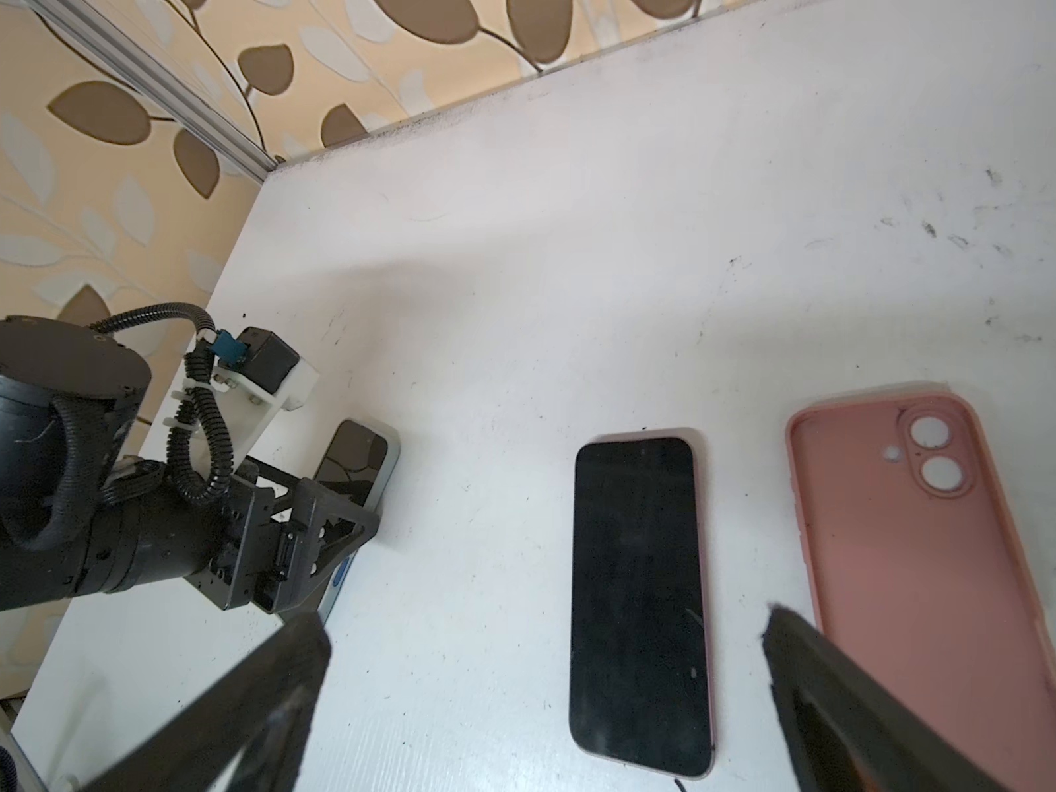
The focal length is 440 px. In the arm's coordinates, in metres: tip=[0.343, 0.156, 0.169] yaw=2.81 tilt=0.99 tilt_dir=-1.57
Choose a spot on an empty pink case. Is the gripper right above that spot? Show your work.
Empty pink case: at (910, 583)
Spot straight below the gripper: (680, 630)
Gap right in the image ~ 0.098 m
Gap up in the image ~ 0.018 m
Image right, in the arm's axes = (cos(yaw), sin(yaw)) = (cos(2.81), sin(2.81)) = (-0.946, 0.326)
Image up, in the arm's axes = (-sin(yaw), cos(yaw)) = (-0.326, -0.946)
Move = gap right * image right + gap up * image up = 0.098 * (-0.946, 0.326) + 0.018 * (-0.326, -0.946) = (-0.099, 0.015) m
Goal = tip + move = (0.343, 0.156) + (-0.099, 0.015) = (0.244, 0.171) m
Length of the move = sqrt((-0.099)**2 + 0.015**2) = 0.100 m
Lined up (within 0.02 m)? 0.100 >= 0.02, so no
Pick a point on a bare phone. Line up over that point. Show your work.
Bare phone: at (639, 596)
Spot straight below the gripper: (680, 630)
Gap right in the image ~ -0.019 m
Gap up in the image ~ 0.015 m
Image right, in the arm's axes = (cos(yaw), sin(yaw)) = (cos(2.81), sin(2.81)) = (-0.946, 0.326)
Image up, in the arm's axes = (-sin(yaw), cos(yaw)) = (-0.326, -0.946)
Move = gap right * image right + gap up * image up = -0.019 * (-0.946, 0.326) + 0.015 * (-0.326, -0.946) = (0.013, -0.020) m
Goal = tip + move = (0.343, 0.156) + (0.013, -0.020) = (0.356, 0.136) m
Length of the move = sqrt(0.013**2 + (-0.020)**2) = 0.024 m
Lined up before moving (within 0.02 m)? 0.024 >= 0.02, so no
